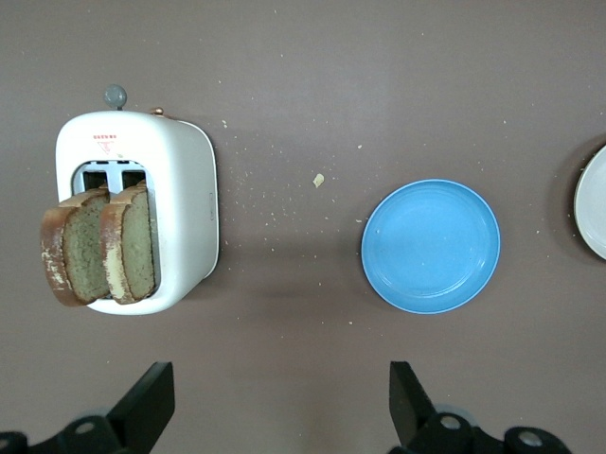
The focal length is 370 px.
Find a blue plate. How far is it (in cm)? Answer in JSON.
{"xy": [432, 238], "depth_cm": 53.9}
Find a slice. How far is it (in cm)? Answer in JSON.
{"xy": [72, 260], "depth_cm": 32.8}
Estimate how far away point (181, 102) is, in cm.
51.4
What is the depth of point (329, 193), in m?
0.53
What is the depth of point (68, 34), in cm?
50.1
